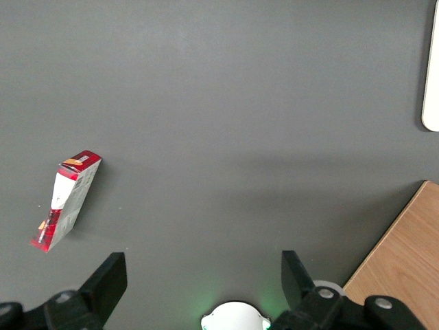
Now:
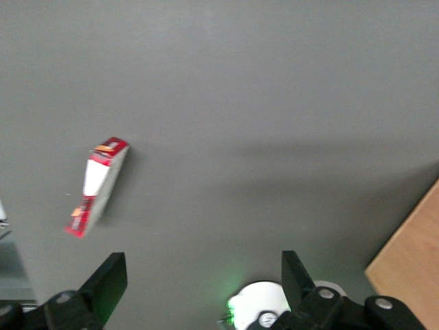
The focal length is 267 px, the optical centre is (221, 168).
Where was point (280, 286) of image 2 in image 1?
[253, 307]
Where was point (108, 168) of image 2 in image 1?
[75, 182]
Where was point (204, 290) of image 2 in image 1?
[176, 309]
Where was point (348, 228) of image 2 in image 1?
[321, 250]
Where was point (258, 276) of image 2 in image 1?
[231, 296]
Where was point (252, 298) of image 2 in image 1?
[224, 318]
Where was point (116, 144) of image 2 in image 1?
[87, 157]
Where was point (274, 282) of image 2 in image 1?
[246, 303]
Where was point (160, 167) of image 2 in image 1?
[132, 182]
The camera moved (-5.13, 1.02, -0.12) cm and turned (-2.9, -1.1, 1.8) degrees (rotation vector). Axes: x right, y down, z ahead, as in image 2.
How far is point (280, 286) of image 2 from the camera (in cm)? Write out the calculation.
Match in image 1: (253, 307)
Lens distortion: small
With the camera's turn undone = (253, 307) rotated by (2.9, 1.1, -1.8) degrees = (261, 289)
Disparity in x = 261 − 280 = -19 px
Pixels from centre = 261 − 221 = 40 px
Depth = (focal length × move right − pixels from centre × move ahead) / disparity = (267 × (-5.13) − 40 × (-0.12)) / (-19) = (-1369.71 − (-4.8)) / (-19) = -1364.91 / (-19) = 71.8 cm
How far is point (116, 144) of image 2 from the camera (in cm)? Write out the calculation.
Match in image 1: (87, 157)
Lens distortion: small
With the camera's turn undone = (87, 157) rotated by (2.9, 1.1, -1.8) degrees = (92, 148)
Disparity in x = 92 − 116 = -24 px
Pixels from centre = 92 − 221 = -129 px
Depth = (focal length × move right − pixels from centre × move ahead) / disparity = (267 × (-5.13) − (-129) × (-0.12)) / (-24) = (-1369.71 − 15.48) / (-24) = -1385.19 / (-24) = 57.7 cm
